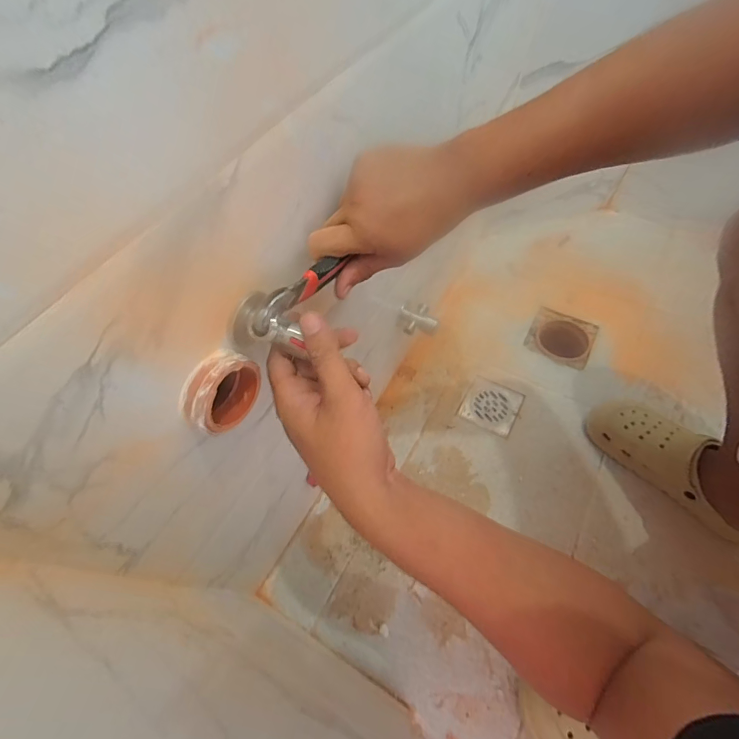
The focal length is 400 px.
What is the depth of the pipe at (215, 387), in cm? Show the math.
Edge pixels: (242, 355), (198, 428)
Real size ≈ 6.7 cm
Size in pixels = √((242 - 198)² + (428 - 355)²) = 85 px
Depth = focal length × real size / size in pixels = 400 × 6.7 / 85 = 31.5 cm
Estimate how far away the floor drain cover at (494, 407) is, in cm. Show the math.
Edge pixels: (464, 394), (516, 417)
Real size ≈ 11.0 cm
Size in pixels = √((516 - 464)² + (417 - 394)²) = 57 px
Depth = focal length × real size / size in pixels = 400 × 11.0 / 57 = 77.2 cm
